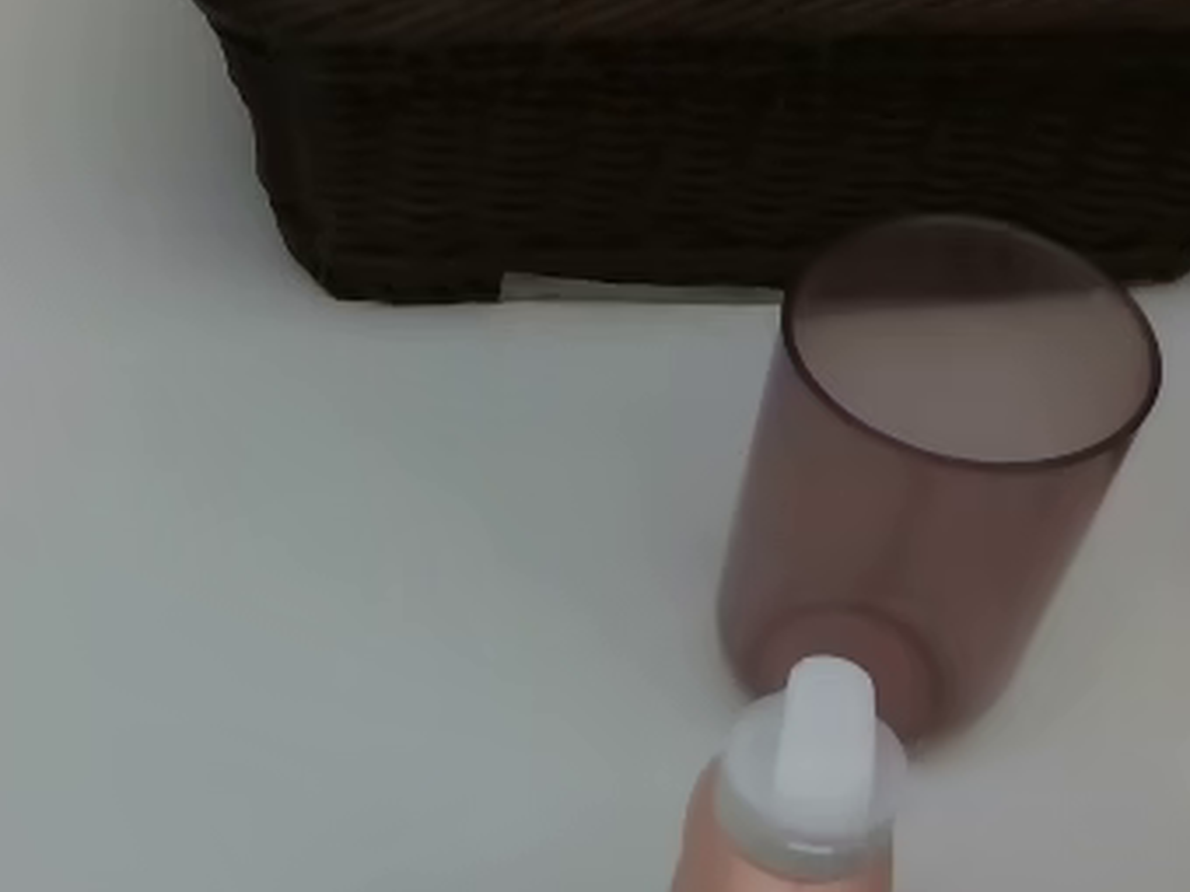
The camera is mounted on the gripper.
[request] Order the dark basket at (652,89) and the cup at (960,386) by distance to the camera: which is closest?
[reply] the cup
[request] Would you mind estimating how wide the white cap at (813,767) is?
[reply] 24 mm
